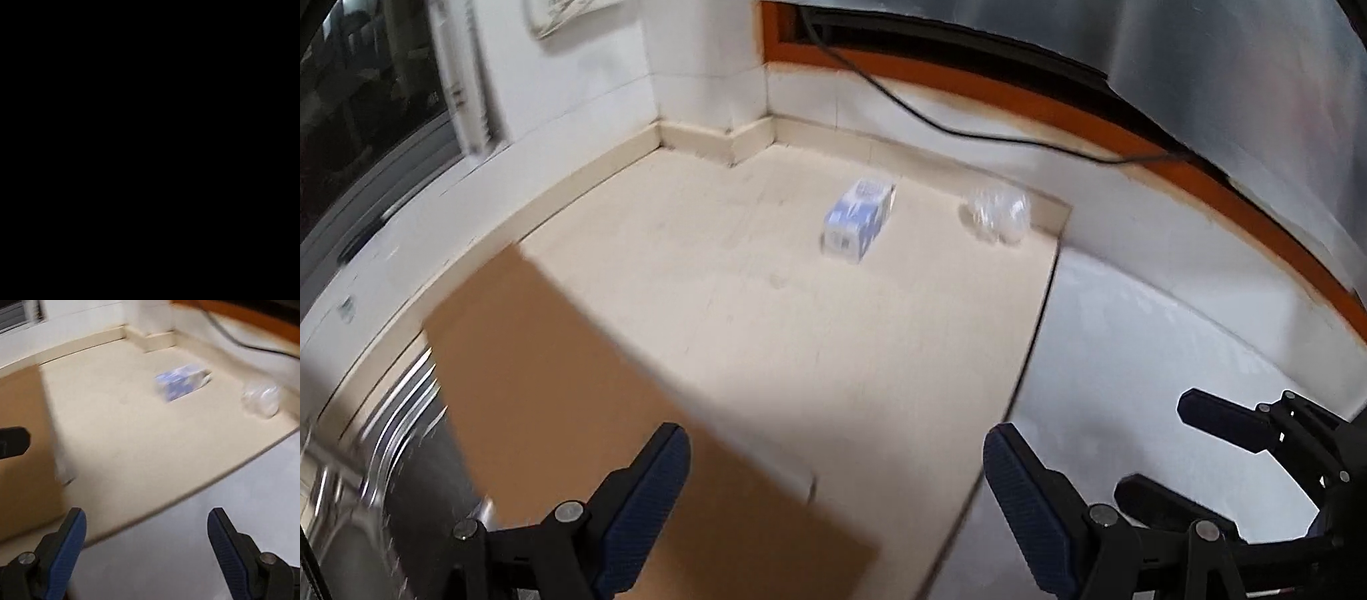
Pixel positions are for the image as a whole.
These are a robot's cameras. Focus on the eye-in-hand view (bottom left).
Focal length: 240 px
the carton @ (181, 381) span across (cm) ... 4.9
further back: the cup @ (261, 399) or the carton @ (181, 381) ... carton
